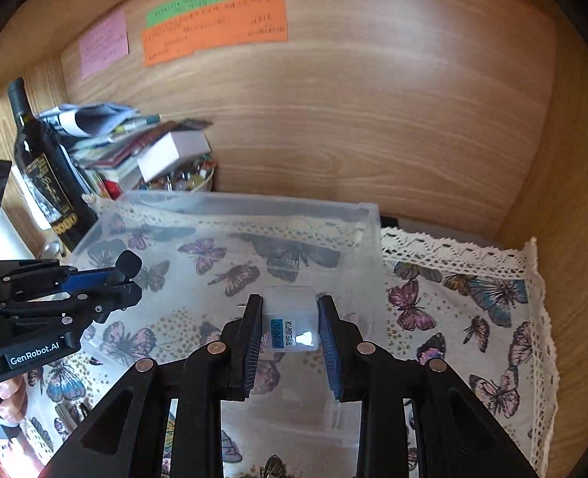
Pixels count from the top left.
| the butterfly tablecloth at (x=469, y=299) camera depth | 19.4 centimeters |
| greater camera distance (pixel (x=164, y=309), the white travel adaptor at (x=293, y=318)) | pixel (x=164, y=309) |
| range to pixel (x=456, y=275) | 21.3 centimeters |
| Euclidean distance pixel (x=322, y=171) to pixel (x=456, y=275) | 20.2 centimeters |
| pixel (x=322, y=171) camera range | 29.3 centimeters |
